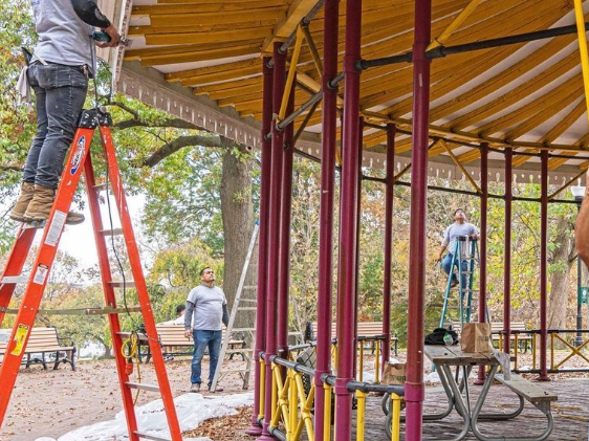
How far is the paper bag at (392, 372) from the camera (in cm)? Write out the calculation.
Endpoints: (382, 373), (406, 373)
Physical size ≈ 16.4 cm
Apparent size = 406 - 382 = 24 px
Focal length ≈ 930 px
Distance = focal length * physical size / apparent size = 930 * 16.4 / 24 = 635.5 cm
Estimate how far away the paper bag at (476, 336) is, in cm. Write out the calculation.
Endpoints: (459, 338), (491, 338)
Physical size ≈ 26.4 cm
Apparent size = 491 - 459 = 32 px
Distance = focal length * physical size / apparent size = 930 * 26.4 / 32 = 767.2 cm
